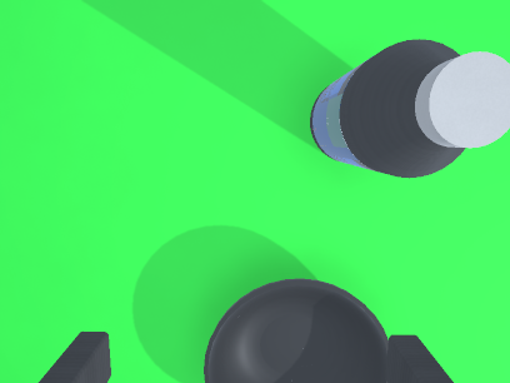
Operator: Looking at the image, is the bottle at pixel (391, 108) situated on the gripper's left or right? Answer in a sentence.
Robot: The lateral correction needed for the bottle at pixel (391, 108) is to the right.
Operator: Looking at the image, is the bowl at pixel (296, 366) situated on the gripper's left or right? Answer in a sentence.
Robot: The lateral correction needed for the bowl at pixel (296, 366) is to the right.
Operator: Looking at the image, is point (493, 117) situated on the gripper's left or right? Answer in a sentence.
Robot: The lateral correction needed for point (493, 117) is to the right.
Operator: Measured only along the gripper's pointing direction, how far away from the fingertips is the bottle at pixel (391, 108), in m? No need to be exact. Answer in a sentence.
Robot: In the pointing direction, the distance still to close between the jaws and the bottle at pixel (391, 108) is 0.08 m.
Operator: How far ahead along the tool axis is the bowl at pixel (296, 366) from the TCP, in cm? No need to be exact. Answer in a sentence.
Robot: The approach-axis offset between the TCP and the bowl at pixel (296, 366) is 23 cm.
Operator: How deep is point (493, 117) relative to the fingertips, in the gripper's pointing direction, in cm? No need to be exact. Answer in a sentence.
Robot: Along the gripper's pointing direction, point (493, 117) lies ahead of the fingertips by 5 cm.
